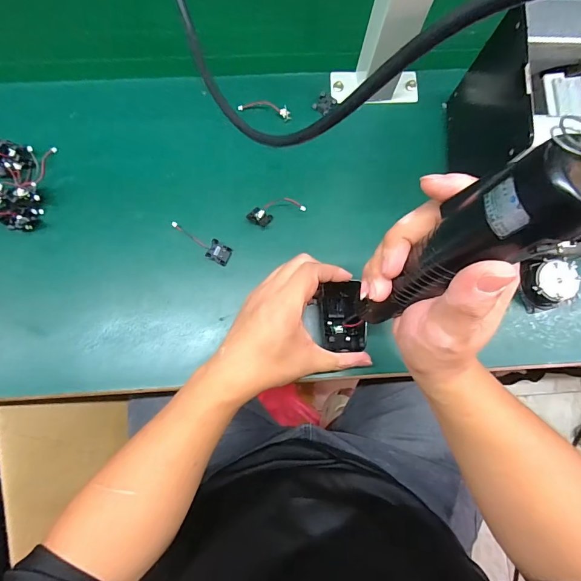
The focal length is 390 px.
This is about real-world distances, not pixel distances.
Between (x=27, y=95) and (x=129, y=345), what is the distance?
0.29 metres

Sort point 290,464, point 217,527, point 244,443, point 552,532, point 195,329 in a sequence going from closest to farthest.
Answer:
point 552,532 < point 217,527 < point 195,329 < point 290,464 < point 244,443

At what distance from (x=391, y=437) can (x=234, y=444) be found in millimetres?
212

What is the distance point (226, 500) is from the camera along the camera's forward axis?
1.297 ft

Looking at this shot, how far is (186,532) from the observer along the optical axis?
0.35m

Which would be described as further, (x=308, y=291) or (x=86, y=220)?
(x=86, y=220)

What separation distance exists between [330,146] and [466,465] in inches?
13.35

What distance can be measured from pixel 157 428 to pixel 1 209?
27.9 cm

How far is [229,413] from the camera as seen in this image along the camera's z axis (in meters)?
0.35

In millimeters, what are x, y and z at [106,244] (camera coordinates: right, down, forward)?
(-197, -49, 417)

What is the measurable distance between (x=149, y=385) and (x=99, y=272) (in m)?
0.13

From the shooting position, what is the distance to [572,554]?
26.3 cm

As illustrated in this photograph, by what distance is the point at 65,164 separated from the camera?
1.401 ft

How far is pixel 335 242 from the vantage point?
17.20 inches

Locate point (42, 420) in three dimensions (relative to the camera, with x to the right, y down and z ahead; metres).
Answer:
(-0.328, 0.172, 0.513)

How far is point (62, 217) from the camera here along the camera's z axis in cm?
41.8

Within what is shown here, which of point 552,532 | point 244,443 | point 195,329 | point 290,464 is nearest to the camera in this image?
point 552,532

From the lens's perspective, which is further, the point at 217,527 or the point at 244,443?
the point at 244,443

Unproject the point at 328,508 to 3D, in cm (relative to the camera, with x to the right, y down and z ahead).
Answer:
(3.6, 20.3, 36.1)

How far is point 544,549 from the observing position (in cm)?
27.4

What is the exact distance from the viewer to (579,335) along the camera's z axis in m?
0.41
